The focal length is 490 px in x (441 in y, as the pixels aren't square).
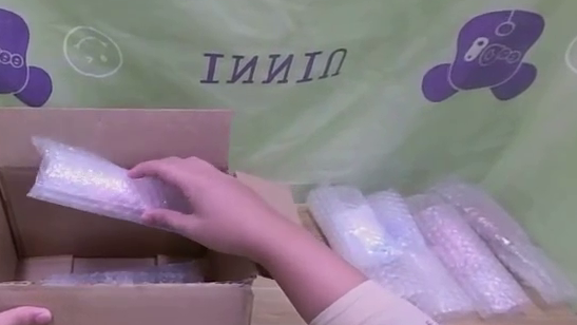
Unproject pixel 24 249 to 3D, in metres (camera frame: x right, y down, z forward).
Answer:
(-0.333, 0.124, 0.566)

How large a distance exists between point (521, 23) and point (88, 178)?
1.857ft

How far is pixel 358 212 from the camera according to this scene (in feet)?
2.46

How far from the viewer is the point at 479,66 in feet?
2.41

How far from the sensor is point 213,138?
1.759ft

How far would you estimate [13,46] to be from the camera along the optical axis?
20.13 inches

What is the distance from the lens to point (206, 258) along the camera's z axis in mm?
638

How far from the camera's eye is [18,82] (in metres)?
0.54

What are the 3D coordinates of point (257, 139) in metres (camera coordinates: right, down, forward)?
(-0.044, -0.034, 0.692)

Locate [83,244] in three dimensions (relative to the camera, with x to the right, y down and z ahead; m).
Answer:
(-0.261, 0.118, 0.592)

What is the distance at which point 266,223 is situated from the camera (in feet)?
1.37

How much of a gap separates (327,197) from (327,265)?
1.209 ft

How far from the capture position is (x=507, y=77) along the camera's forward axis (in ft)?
2.48

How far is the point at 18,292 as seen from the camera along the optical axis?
1.248ft

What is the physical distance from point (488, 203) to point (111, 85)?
1.893ft
